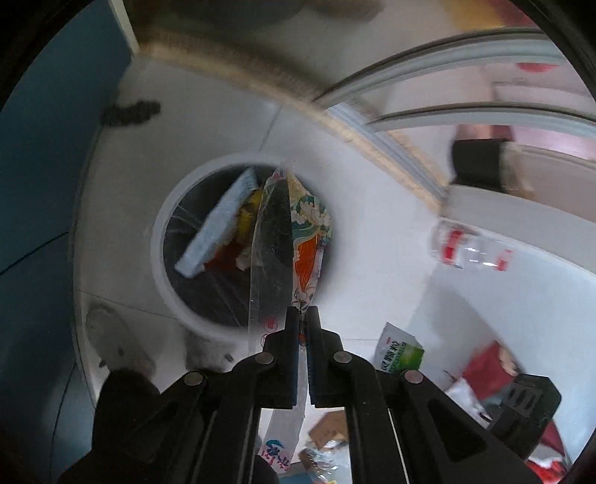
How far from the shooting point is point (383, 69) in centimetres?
27.9

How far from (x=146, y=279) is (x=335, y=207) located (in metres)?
0.524

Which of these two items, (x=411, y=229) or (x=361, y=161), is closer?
(x=361, y=161)

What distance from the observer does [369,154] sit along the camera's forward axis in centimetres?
60.3

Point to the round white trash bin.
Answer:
(158, 246)

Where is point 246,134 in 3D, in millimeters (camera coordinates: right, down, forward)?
(-120, -265, 458)

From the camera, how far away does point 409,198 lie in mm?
724

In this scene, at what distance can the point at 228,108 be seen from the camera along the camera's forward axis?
42.0cm

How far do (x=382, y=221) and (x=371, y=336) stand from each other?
0.489 metres

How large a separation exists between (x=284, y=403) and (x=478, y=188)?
1.006 meters

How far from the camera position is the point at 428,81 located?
0.917 ft

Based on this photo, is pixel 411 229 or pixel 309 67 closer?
pixel 309 67

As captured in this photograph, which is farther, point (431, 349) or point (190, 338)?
point (431, 349)

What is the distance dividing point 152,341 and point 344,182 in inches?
27.22

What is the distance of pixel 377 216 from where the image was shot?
0.683 m

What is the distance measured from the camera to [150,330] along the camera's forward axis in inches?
19.11

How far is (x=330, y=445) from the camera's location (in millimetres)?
849

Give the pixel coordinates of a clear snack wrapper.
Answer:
(289, 246)

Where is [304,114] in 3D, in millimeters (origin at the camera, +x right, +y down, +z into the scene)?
(13, -341, 494)
